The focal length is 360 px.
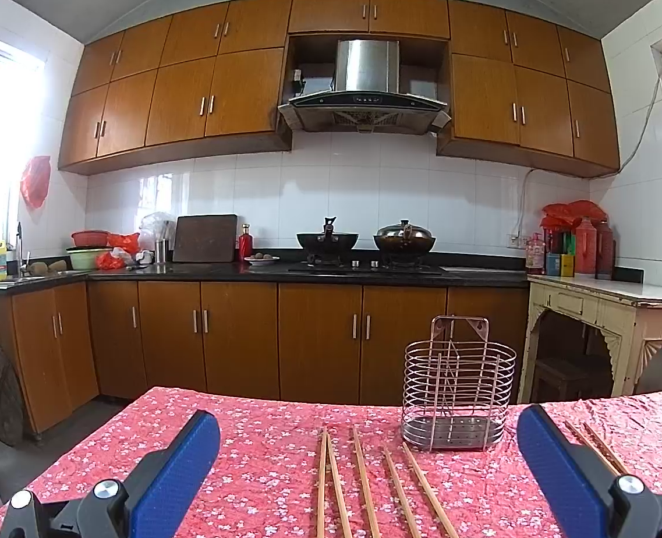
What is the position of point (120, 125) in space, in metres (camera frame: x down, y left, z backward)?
(-0.893, 1.287, -1.784)

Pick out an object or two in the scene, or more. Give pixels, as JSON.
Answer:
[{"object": "wire utensil basket", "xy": [459, 390]}]

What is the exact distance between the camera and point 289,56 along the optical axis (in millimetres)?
1765

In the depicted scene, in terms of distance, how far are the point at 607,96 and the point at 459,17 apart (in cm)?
102.9

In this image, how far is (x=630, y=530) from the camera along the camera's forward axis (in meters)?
0.038

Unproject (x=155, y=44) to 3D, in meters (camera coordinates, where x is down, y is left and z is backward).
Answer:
(-1.432, 1.135, -1.740)

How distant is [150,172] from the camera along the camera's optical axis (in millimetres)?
2167

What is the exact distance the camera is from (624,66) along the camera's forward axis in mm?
1346

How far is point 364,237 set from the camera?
2.062 meters

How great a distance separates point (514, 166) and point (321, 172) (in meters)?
1.186

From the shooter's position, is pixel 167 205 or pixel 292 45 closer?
pixel 292 45

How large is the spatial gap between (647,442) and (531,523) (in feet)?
0.960

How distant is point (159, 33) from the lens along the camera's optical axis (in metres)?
1.734

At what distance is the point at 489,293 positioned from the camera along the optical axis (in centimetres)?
148.0

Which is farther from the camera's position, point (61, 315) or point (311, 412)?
point (61, 315)

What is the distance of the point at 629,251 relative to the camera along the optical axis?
4.989ft

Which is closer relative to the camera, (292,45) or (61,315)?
(61,315)

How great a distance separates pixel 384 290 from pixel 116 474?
130.7cm
